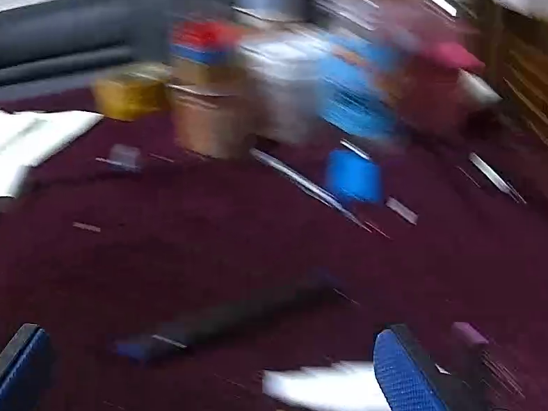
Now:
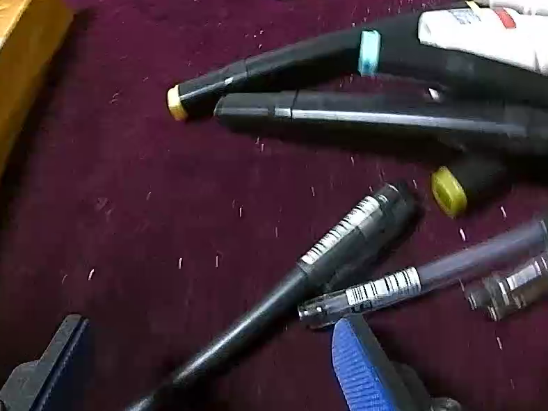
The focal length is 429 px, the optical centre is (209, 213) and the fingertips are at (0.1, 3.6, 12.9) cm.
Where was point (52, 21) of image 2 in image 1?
out of view
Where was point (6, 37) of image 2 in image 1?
out of view
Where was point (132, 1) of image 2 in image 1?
[22, 318]
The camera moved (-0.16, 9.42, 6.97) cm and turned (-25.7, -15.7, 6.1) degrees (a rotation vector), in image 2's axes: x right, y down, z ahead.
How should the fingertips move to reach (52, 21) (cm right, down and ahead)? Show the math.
Same point in image 1: out of view, so can't triangulate
Depth by eye ≈ 25.7 cm
Right of the camera ≈ -10.7 cm
Down from the camera ≈ -13.1 cm
From the fingertips = (right, down, depth) − fingertips = (-10.7, -13.1, 25.7) − (0.1, 3.6, 12.9) = (-10.8, -16.7, 12.8) cm
Between the fingers? no
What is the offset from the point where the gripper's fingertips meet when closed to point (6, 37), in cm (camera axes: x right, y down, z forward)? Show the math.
Same point in image 1: out of view, so can't triangulate
Depth by eye ≈ 22.1 cm
Right of the camera ≈ -12.2 cm
Down from the camera ≈ -10.6 cm
From the fingertips = (right, down, depth) − fingertips = (-12.2, -10.6, 22.1) − (0.1, 3.6, 12.9) = (-12.3, -14.2, 9.2) cm
Between the fingers? no
